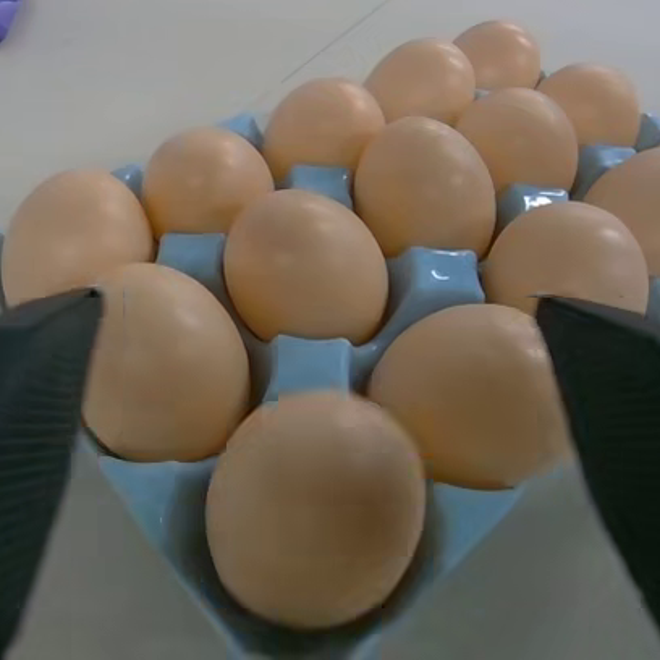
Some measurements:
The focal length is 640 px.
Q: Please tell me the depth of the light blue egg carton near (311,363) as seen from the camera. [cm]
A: The camera is 13.7 cm from the light blue egg carton near (311,363).
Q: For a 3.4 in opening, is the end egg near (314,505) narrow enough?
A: yes
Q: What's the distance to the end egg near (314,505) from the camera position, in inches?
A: 4.1 in or so.
